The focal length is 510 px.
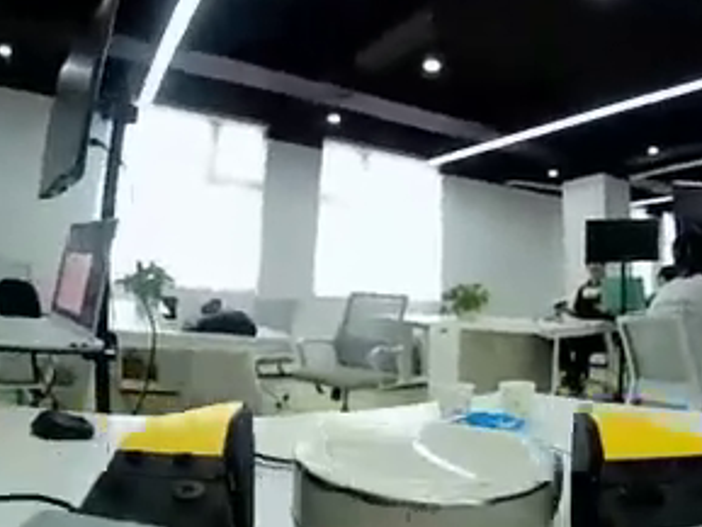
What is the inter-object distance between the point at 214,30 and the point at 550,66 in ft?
8.81

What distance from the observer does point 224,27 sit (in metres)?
3.49

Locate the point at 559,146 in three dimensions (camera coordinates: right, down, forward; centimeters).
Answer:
(232.7, -126.9, 528.6)

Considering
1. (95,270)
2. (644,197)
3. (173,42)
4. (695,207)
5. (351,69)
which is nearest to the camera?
(95,270)

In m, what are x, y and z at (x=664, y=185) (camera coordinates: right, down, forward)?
(3.649, -0.816, 5.155)

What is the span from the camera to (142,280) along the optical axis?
2.92 metres

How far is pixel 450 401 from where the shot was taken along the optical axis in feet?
3.06

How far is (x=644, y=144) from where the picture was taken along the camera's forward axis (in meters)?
4.99

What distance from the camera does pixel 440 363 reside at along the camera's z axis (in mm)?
3998

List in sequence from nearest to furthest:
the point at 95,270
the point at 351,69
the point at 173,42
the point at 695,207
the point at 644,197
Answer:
the point at 95,270 < the point at 695,207 < the point at 173,42 < the point at 351,69 < the point at 644,197

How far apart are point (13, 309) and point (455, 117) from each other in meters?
4.20

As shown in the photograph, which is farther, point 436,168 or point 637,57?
point 436,168

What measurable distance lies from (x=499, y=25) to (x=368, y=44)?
1.02 meters

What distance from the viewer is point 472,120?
4.92 m

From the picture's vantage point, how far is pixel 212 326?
232.3 cm

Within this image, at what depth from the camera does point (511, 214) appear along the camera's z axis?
5.79m

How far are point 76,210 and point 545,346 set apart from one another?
400.7 cm

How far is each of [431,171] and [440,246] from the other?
917 millimetres

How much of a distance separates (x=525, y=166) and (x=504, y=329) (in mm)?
2595

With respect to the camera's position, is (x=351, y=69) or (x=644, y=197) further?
(x=644, y=197)

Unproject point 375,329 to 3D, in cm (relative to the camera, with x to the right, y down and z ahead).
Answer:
(14.5, 40.3, 313.0)

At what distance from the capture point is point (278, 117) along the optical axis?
5.02 metres
